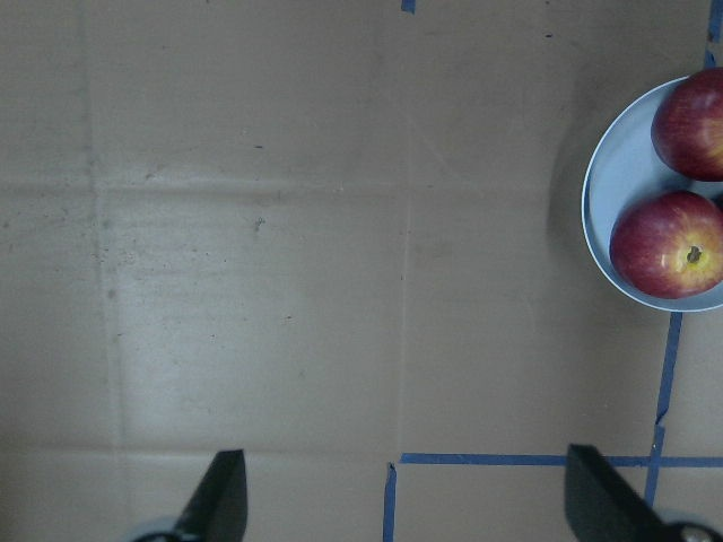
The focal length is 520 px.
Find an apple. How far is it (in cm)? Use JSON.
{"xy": [667, 242], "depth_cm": 36.1}
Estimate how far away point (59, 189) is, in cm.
41.9
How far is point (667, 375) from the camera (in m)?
0.453
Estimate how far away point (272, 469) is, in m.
0.468
